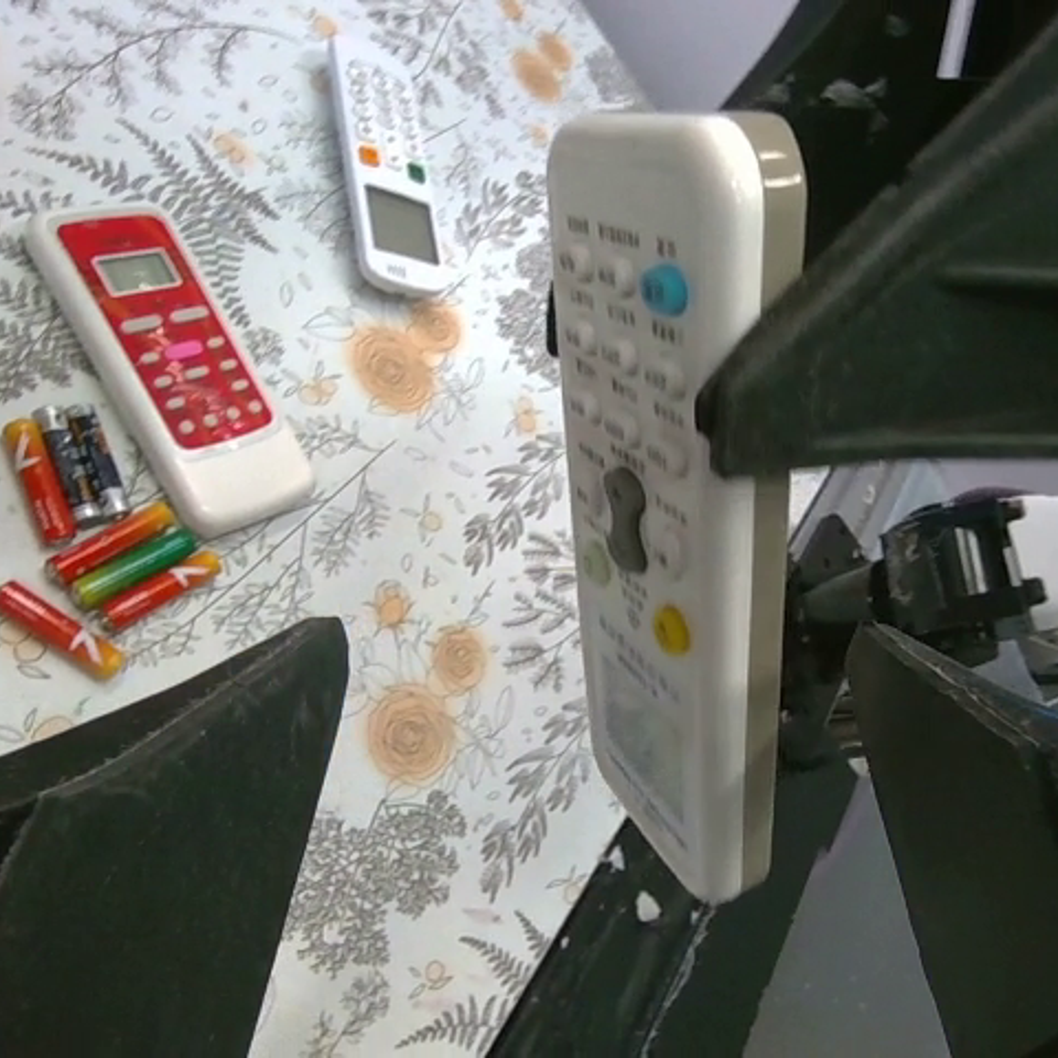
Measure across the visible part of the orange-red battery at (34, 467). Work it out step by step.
True size ≈ 4.4 cm
Opposite edges: (16, 419), (63, 541)
Size in the image = sqrt((63 - 16)^2 + (541 - 419)^2) = 131 px
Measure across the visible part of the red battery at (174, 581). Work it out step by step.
True size ≈ 4.4 cm
Opposite edges: (99, 624), (217, 558)
Size in the image = sqrt((217 - 99)^2 + (624 - 558)^2) = 135 px
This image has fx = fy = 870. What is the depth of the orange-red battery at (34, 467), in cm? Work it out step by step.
Depth = focal length * true size / size in the image = 870 * 4.4 / 131 = 29.2 cm
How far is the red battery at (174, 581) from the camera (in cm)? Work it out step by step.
Depth = focal length * true size / size in the image = 870 * 4.4 / 135 = 28.4 cm
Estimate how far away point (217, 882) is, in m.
0.103
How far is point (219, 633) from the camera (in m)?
0.319
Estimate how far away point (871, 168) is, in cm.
16.1
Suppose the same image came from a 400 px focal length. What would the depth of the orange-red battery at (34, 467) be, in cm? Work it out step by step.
Depth = focal length * true size / size in the image = 400 * 4.4 / 131 = 13.4 cm
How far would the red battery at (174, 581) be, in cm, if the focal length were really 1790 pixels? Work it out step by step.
Depth = focal length * true size / size in the image = 1790 * 4.4 / 135 = 58.3 cm
